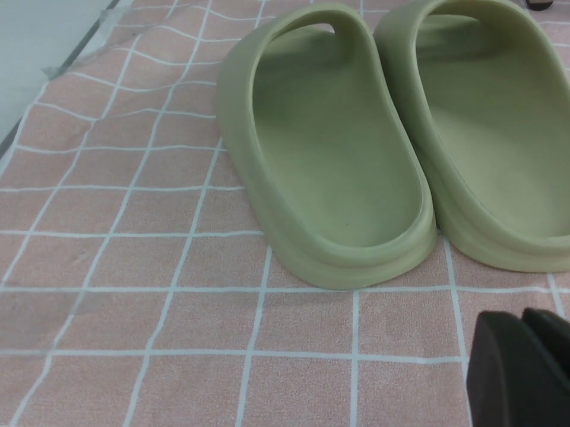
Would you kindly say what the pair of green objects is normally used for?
They are normally worn on the feet to protect them and keep them comfortable.
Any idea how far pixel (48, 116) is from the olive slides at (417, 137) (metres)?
~0.272m
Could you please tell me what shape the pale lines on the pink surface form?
Squares in a grid
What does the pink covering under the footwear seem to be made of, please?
Fabric
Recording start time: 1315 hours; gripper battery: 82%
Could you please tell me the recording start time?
1315 hours
